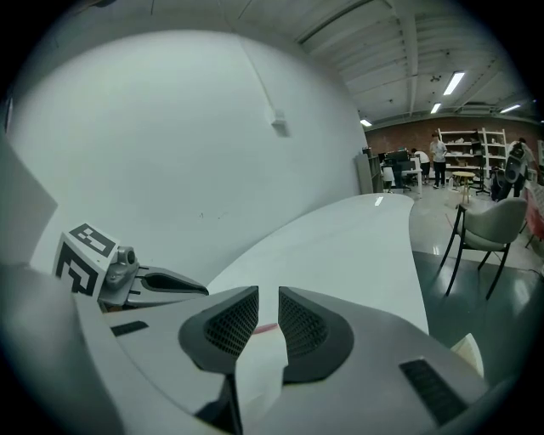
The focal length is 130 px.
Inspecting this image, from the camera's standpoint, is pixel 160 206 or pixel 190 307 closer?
pixel 190 307

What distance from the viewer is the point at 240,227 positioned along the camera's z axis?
549 mm

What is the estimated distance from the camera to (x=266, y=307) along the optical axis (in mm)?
260

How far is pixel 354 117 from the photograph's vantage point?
127.2 cm

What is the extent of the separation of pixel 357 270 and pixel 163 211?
0.610 meters

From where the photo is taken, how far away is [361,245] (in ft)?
1.114

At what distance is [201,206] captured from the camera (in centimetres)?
45.2

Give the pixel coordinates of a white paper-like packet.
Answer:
(259, 370)

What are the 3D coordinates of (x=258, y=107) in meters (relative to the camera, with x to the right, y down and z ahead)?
(-0.052, -0.605, 0.533)

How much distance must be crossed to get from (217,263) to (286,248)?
291 mm

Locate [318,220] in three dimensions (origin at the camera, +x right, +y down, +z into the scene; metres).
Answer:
(0.243, -0.018, 0.610)

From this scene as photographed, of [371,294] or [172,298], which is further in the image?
[371,294]

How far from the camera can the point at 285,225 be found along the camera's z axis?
0.688 metres

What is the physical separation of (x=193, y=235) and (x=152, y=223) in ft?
0.505

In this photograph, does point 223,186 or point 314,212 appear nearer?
point 223,186

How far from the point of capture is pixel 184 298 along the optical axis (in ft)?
0.425

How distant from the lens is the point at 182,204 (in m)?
0.411

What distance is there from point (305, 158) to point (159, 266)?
92.6cm
